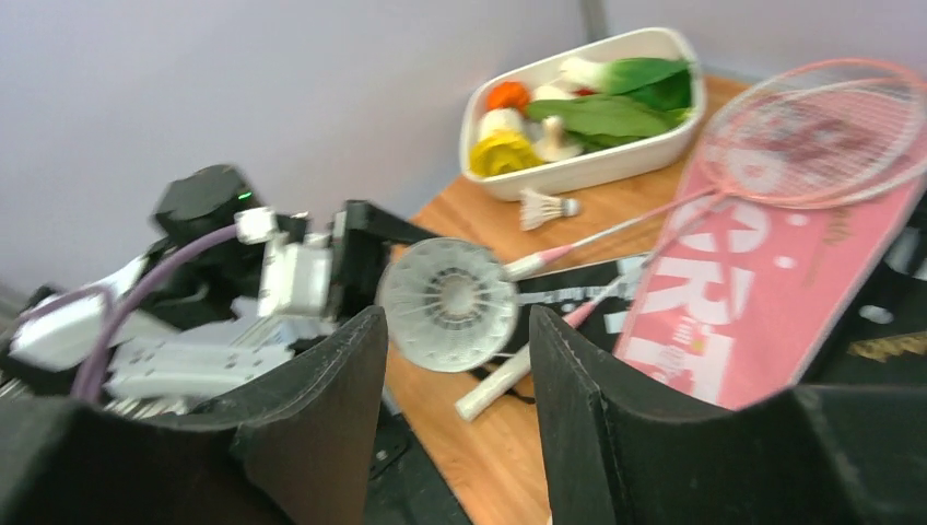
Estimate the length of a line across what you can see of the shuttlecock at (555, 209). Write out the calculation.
Physical span ≈ 8.7 cm
Endpoints: (520, 209), (579, 209)
Span in the image = 579 − 520 = 59 px
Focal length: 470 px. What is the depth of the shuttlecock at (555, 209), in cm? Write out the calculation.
Distance from the camera = focal length × physical span ÷ span in the image = 470 × 8.7 ÷ 59 = 69.3 cm
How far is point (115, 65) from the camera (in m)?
0.573
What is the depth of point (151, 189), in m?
0.664
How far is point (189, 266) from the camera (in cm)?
35.6
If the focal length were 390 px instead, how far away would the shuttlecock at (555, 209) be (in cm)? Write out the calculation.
Distance from the camera = focal length × physical span ÷ span in the image = 390 × 8.7 ÷ 59 = 57.5 cm
